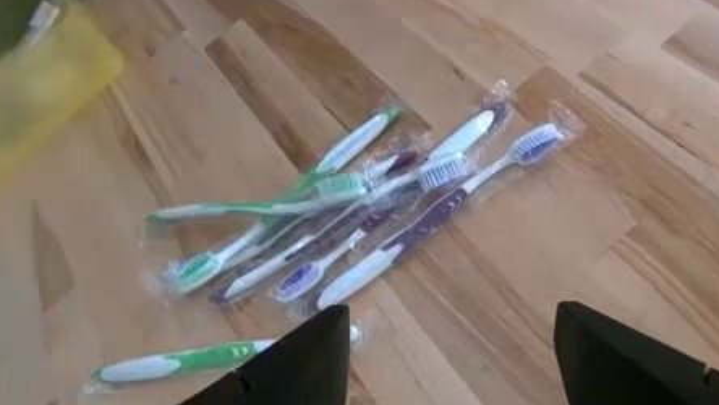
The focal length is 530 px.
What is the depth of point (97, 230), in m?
0.40
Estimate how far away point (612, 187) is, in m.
0.29
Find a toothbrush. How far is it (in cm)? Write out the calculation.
Position in the image: (533, 148)
Edges: (314, 303), (558, 128)
Size in the image = sqrt((558 - 314)^2 + (303 - 128)^2) = 300 px
Actual size ≈ 17.8 cm
Depth = focal length * actual size / size in the image = 530 * 17.8 / 300 = 31.4 cm
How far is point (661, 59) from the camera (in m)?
0.32
